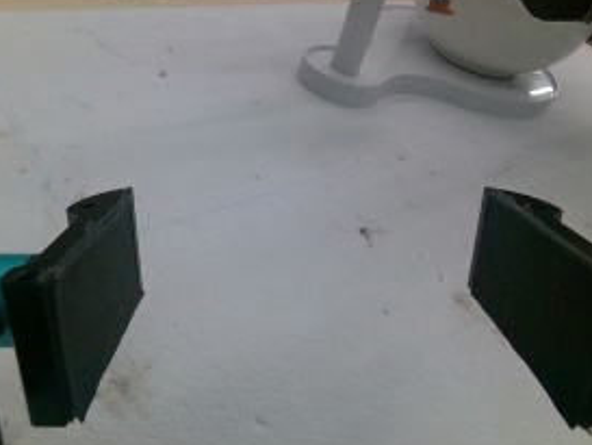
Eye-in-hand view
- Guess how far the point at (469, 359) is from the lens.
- 19cm.
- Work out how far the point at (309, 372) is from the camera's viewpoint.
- 16cm.
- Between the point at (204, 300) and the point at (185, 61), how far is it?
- 19cm.
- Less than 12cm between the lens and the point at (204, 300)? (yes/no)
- No.
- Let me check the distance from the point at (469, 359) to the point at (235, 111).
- 18cm.
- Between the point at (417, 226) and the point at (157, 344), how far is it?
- 14cm.
